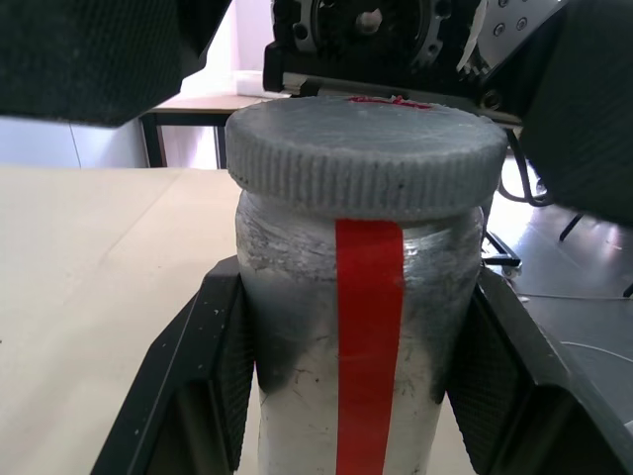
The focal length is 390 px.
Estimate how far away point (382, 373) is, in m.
0.067
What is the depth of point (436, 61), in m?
0.112
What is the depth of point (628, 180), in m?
0.063
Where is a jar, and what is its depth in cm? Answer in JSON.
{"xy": [345, 337], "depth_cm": 6.4}
